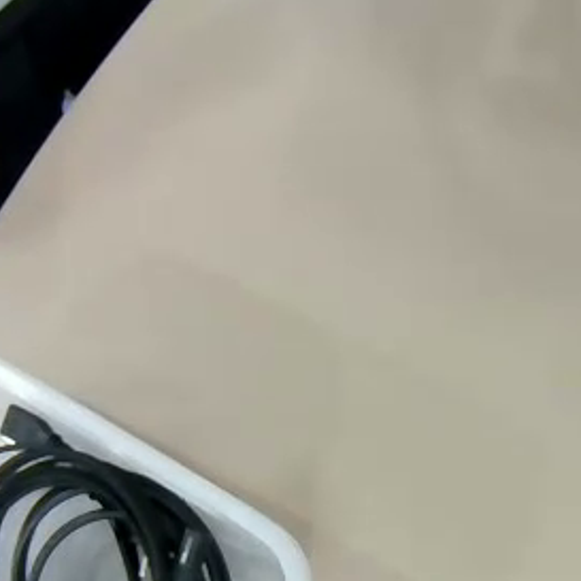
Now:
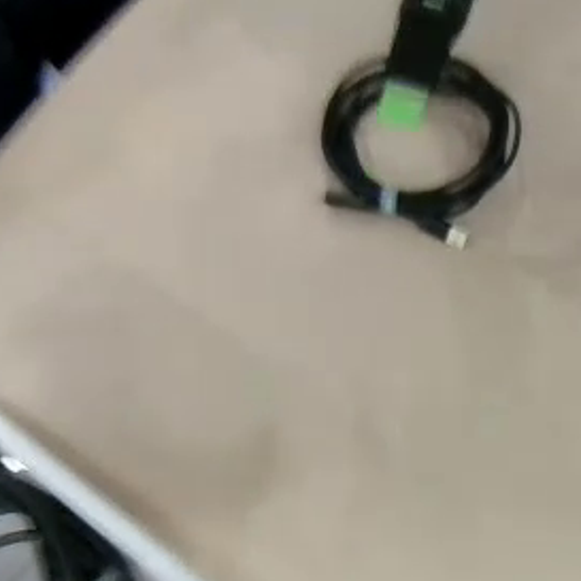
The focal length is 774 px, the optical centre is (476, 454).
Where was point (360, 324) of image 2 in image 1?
[412, 279]
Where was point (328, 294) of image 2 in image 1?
[378, 254]
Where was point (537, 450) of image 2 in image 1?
out of view
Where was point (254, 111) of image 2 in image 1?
[283, 94]
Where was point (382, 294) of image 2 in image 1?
[429, 248]
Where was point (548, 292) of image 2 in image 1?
out of view
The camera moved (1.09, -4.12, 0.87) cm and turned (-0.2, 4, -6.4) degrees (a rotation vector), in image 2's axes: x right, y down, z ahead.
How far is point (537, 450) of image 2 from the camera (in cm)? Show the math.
In image 1: out of view, so can't triangulate
Depth ≈ 50.3 cm
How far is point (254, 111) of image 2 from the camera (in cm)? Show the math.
In image 1: (283, 94)
Lens distortion: too large to triangulate
Depth ≈ 51.3 cm
